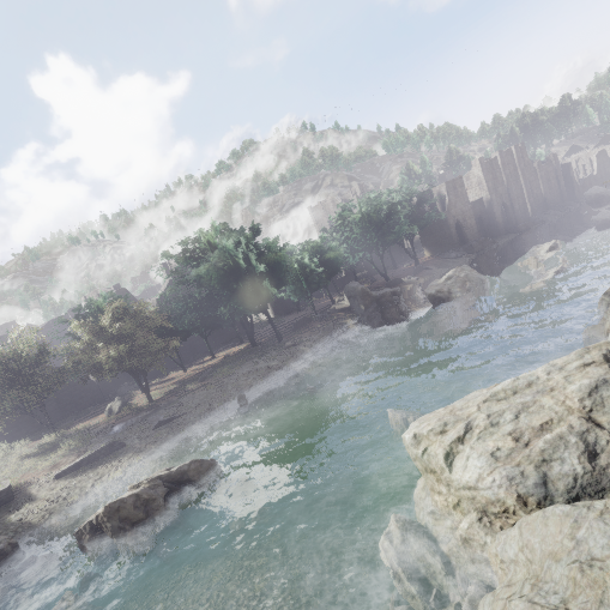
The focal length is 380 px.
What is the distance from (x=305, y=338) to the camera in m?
37.1

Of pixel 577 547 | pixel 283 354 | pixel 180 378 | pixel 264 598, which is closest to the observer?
pixel 577 547

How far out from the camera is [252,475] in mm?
16646

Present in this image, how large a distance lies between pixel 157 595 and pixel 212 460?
5856mm

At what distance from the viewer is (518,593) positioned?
6.29 meters

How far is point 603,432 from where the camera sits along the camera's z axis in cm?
848

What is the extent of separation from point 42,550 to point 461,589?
58.4ft

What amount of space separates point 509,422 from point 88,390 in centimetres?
3980

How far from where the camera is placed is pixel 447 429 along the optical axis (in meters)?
10.1

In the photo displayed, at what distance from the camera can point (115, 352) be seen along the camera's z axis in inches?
1007

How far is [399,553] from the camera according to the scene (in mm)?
9437

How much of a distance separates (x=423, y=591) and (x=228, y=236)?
31.2 m

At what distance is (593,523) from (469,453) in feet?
9.58

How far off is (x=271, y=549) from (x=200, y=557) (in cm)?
278

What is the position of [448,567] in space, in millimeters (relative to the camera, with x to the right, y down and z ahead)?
(3483, 6381, 8932)

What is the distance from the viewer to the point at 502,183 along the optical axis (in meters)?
66.1

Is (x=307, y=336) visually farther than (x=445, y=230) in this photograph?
No

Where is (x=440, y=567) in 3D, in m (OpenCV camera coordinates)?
(3.28, 6.39, 8.94)

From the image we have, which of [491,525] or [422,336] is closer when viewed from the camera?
[491,525]

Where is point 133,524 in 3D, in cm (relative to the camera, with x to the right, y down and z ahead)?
(-664, 850, 1397)

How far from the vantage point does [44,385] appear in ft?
94.2

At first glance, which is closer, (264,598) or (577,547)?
(577,547)

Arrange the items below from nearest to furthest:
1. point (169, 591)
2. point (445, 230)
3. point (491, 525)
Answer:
point (491, 525) → point (169, 591) → point (445, 230)
